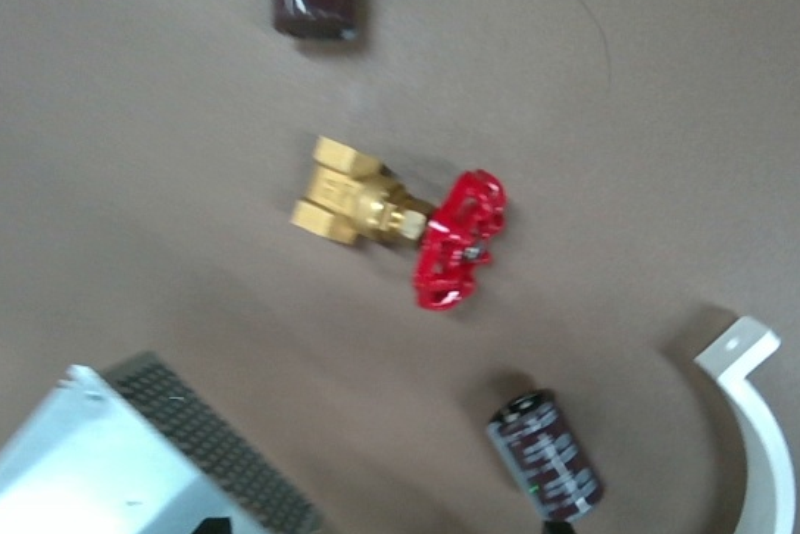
<question>Does the dark brown cylindrical capacitor near column 533, row 437 sit sideways between the dark brown electrolytic capacitor near column 311, row 9 and the image's right edge?
1) no
2) yes</question>
<answer>2</answer>
<question>Someone directly in front of the camera, looking back at it, wants to face the dark brown cylindrical capacitor near column 533, row 437. Should they turn right or left?
1) left
2) right</question>
<answer>1</answer>
